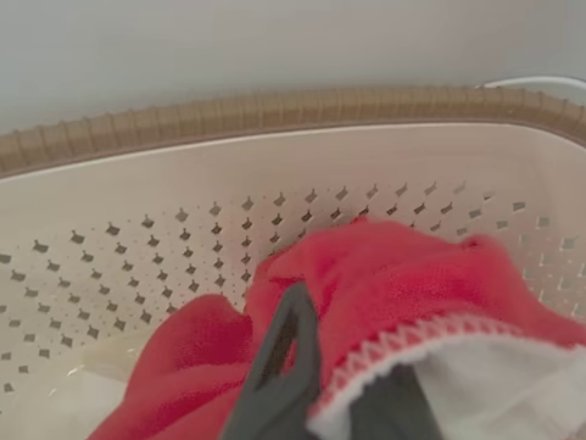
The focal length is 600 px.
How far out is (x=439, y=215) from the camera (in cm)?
22.7

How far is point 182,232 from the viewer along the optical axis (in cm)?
22.7

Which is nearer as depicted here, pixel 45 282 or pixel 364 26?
pixel 364 26

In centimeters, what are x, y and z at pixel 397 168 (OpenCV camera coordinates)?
(3.7, -1.8, 21.1)

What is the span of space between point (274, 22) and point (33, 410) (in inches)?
8.63

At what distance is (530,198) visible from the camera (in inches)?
8.34

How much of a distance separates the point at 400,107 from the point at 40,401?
0.21m

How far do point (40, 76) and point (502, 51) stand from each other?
0.14m

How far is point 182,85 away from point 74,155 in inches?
1.70

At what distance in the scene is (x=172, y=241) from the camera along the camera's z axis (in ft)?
0.75

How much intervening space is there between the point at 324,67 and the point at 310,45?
0.046ft

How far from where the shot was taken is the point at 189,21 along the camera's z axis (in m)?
0.16

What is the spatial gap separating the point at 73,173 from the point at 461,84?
134mm

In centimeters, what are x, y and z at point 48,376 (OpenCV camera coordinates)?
(-11.2, 7.2, 28.4)

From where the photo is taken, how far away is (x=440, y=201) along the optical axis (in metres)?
0.22

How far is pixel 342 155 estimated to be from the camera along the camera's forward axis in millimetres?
207

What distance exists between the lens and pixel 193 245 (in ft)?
0.77

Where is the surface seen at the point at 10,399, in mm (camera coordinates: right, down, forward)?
(-126, 80, 275)

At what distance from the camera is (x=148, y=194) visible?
207 mm
